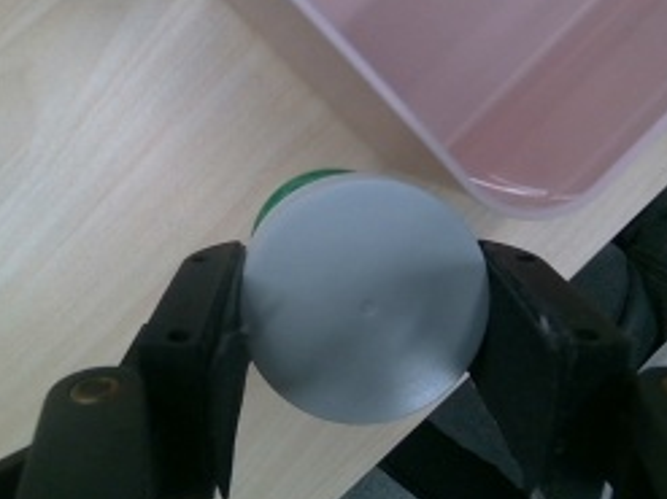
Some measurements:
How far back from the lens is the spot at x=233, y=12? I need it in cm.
25.6 cm
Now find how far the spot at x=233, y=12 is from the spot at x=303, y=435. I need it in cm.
20.8 cm
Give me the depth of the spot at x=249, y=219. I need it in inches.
10.8 in
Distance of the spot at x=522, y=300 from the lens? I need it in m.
0.085 m
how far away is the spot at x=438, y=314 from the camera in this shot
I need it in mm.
95 mm
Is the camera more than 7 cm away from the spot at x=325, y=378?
yes
